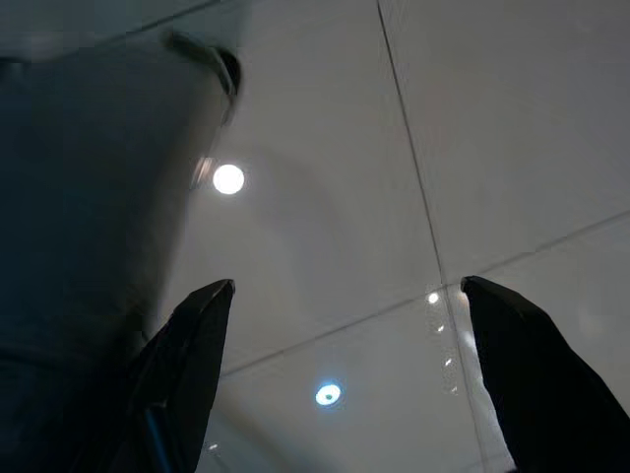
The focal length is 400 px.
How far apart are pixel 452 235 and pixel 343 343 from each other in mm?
303

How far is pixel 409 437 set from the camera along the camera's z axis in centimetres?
89.7

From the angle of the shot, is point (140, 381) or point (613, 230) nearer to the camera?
point (140, 381)

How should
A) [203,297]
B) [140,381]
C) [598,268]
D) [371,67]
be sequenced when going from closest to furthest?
1. [140,381]
2. [203,297]
3. [371,67]
4. [598,268]

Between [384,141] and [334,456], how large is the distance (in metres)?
0.702

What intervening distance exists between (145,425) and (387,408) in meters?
0.894

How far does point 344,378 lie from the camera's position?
32.54 inches

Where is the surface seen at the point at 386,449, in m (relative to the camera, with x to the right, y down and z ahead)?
(0.161, 0.504, 0.900)

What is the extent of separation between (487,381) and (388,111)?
595 mm

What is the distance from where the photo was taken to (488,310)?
0.330 feet

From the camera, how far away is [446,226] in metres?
0.743

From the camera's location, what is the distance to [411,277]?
0.767m

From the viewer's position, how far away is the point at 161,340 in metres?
0.078

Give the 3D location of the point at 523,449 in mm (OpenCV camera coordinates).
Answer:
(44, 47, 83)

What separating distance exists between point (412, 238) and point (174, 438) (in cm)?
70.1

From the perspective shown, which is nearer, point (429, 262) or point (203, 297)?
point (203, 297)

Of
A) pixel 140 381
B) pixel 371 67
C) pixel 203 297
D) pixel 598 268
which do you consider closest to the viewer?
pixel 140 381

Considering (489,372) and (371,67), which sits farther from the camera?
(371,67)

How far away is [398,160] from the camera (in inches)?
26.74

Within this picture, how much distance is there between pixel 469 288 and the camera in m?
0.113

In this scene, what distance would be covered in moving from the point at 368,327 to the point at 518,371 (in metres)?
0.731

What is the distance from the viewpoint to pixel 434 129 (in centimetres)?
67.2

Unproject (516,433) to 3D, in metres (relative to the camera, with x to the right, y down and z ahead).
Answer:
(0.044, 0.045, 0.086)
